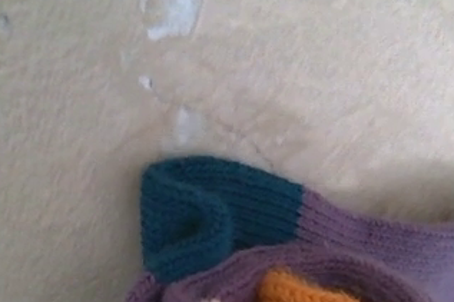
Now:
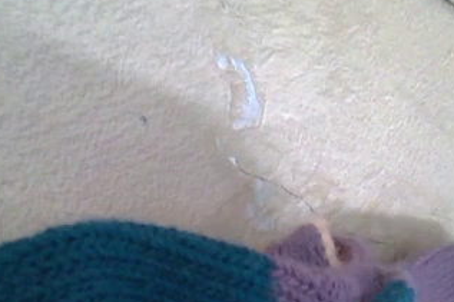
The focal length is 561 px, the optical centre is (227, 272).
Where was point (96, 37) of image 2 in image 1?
out of view
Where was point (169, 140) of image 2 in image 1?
[46, 50]
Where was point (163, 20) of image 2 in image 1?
out of view
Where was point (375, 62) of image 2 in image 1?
out of view
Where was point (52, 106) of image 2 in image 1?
out of view
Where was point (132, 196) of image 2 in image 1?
out of view
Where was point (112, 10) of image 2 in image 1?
out of view
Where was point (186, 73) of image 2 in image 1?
out of view
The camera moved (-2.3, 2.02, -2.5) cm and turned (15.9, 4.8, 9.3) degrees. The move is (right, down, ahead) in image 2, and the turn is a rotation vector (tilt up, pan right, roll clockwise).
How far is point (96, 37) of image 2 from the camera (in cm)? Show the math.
Same point in image 1: out of view, so can't triangulate
Depth ≈ 9.2 cm
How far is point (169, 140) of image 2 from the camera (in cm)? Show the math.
Same point in image 1: (46, 50)
Lens distortion: small
Without the rotation = (46, 50) rotated by (-15.9, -4.8, -9.3) degrees = (-15, 246)
Shift in x = -15 - 169 = -184 px
Pixels from centre = -15 - 227 = -242 px
Depth = (focal length * move right - pixels from centre * move ahead) / shift = (561 * (-2.3) - (-242) * (-2.5)) / (-184) = (-1290.3 - 605) / (-184) = -1895.3 / (-184) = 10.3 cm
